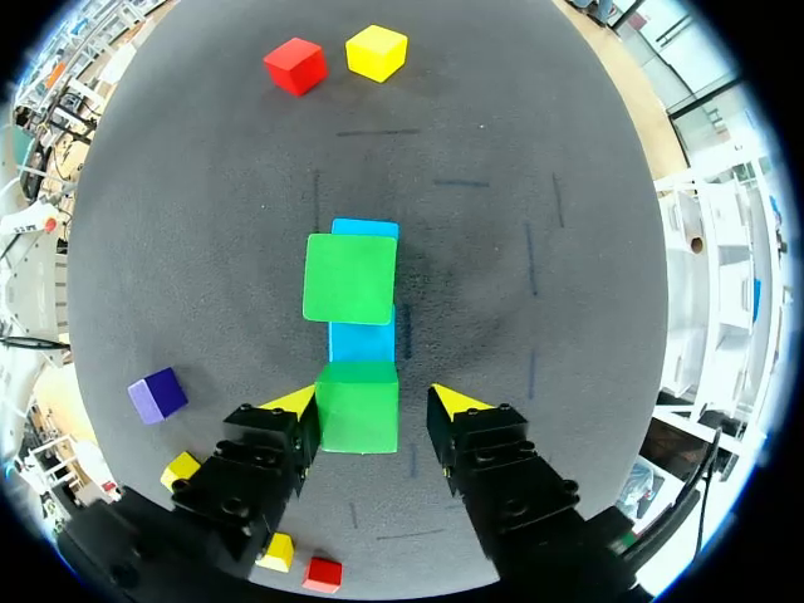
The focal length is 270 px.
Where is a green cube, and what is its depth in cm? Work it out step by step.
Location: (349, 269)
Opposite edges: (304, 276), (393, 281)
Size in the image = sqrt((393 - 304)^2 + (281 - 276)^2) = 89 px
Actual size: about 3.0 cm
Depth = focal length * actual size / size in the image = 270 * 3.0 / 89 = 9.1 cm
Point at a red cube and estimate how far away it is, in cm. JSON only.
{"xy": [303, 74], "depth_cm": 12.3}
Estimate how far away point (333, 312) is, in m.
0.086
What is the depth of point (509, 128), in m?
0.145
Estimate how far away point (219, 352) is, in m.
0.140
